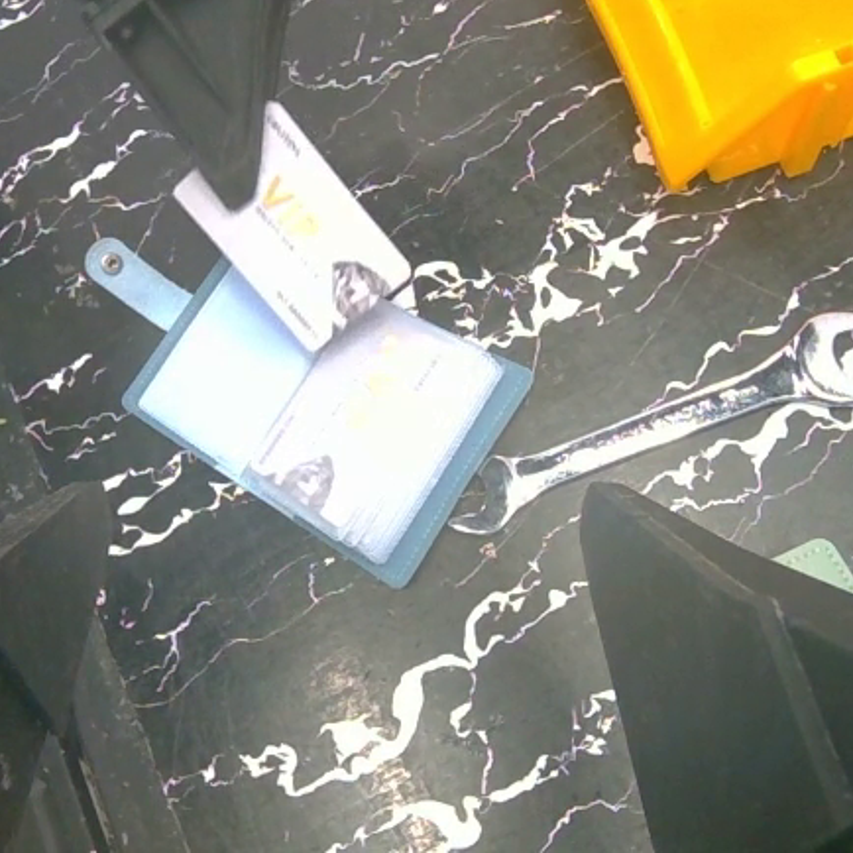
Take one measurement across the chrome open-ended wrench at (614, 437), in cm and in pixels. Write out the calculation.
Real size ≈ 14.6 cm
Edge pixels: (484, 484), (838, 359)
Size in the image = √((838 - 484)² + (484 - 359)²) = 375 px
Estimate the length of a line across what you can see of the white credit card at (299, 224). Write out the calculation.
Real size ≈ 5.4 cm
Edge pixels: (242, 274), (345, 186)
Size in the image = √((345 - 242)² + (274 - 186)²) = 135 px
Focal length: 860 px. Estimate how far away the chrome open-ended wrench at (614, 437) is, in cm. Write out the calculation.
Distance from the camera = focal length · real size / size in the image = 860 · 14.6 / 375 = 33.5 cm
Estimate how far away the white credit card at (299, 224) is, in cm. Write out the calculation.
Distance from the camera = focal length · real size / size in the image = 860 · 5.4 / 135 = 34.4 cm
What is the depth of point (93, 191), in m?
0.448
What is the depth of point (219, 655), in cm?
35.5
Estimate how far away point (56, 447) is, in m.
0.406
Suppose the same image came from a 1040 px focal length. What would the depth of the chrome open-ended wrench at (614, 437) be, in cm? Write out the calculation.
Distance from the camera = focal length · real size / size in the image = 1040 · 14.6 / 375 = 40.5 cm
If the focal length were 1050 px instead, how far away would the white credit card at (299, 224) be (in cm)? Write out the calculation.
Distance from the camera = focal length · real size / size in the image = 1050 · 5.4 / 135 = 42.0 cm
